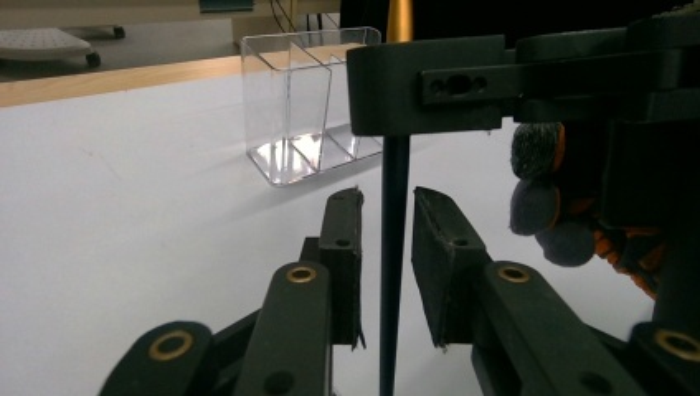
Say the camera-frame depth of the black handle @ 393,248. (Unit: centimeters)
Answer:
9.3 cm
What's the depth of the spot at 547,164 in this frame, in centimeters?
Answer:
11.9 cm
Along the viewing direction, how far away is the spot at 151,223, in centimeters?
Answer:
24.9 cm
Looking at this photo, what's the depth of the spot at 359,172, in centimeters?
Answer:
32.8 cm
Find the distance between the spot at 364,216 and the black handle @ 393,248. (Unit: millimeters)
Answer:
194 mm
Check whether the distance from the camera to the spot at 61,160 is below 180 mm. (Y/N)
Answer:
N
